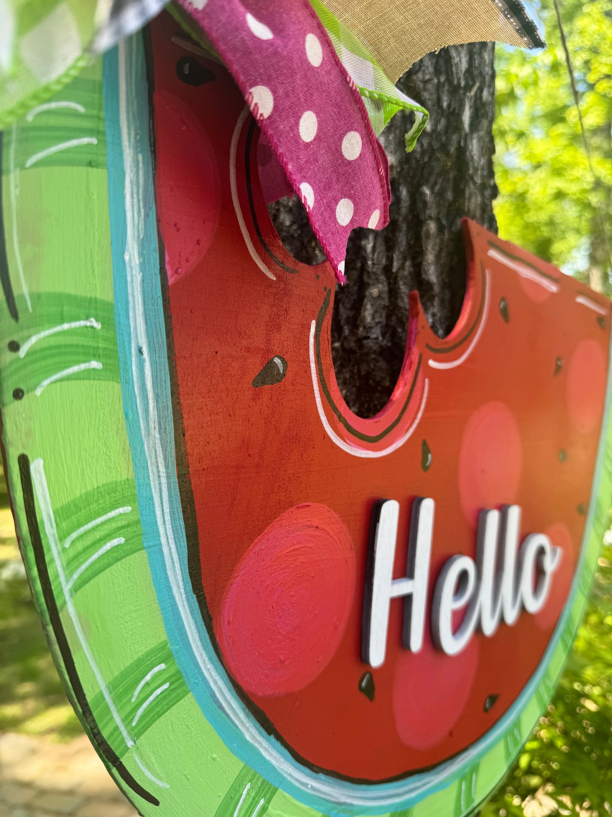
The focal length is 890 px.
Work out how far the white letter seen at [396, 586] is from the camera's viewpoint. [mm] I'd estimate 454 mm.
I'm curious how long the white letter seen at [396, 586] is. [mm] About 85 mm.
